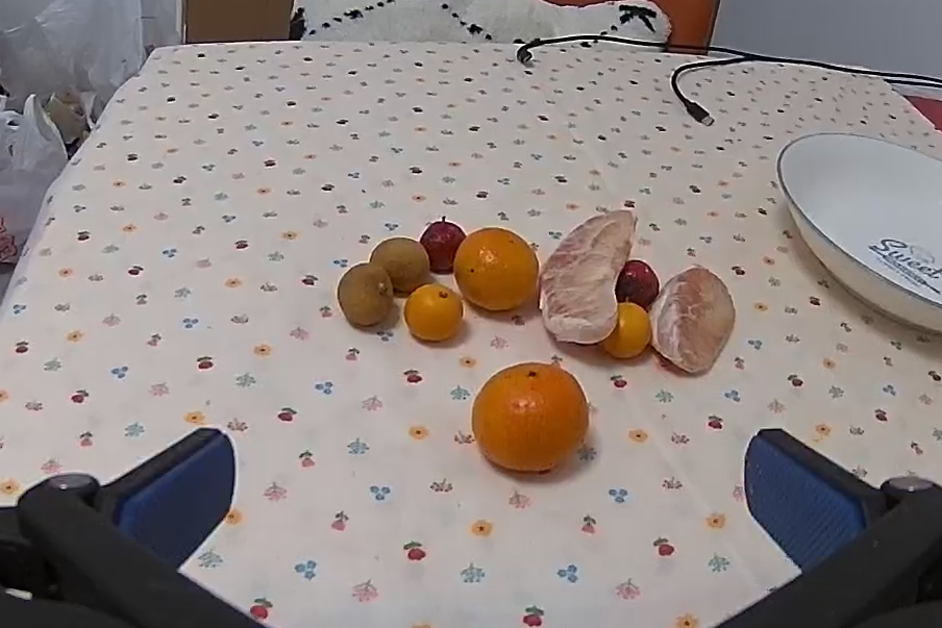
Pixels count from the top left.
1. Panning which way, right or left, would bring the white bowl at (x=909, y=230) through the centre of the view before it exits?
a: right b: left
a
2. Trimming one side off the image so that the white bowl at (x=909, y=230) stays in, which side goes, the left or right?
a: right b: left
b
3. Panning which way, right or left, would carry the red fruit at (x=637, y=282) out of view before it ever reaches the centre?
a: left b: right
a
